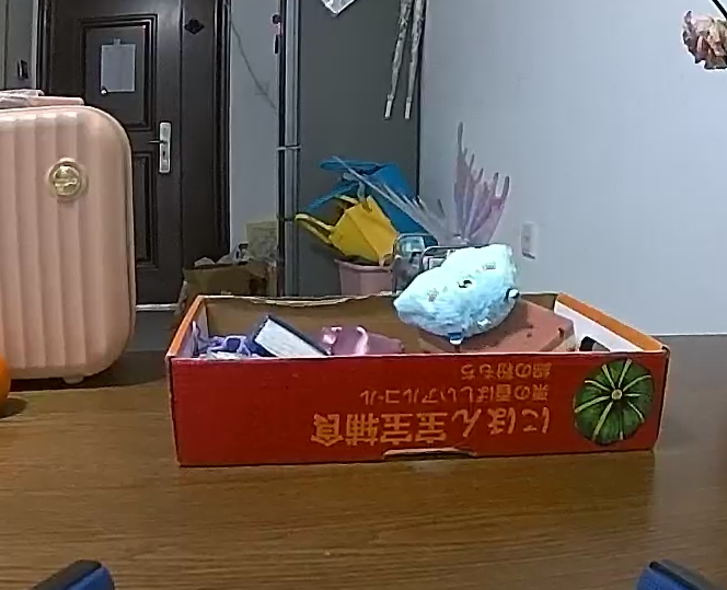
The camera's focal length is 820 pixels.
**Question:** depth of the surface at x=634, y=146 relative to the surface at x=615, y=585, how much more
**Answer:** 1.24 m

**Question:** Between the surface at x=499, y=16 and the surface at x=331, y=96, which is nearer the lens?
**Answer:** The surface at x=499, y=16

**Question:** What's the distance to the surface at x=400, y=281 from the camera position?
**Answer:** 2.63 m

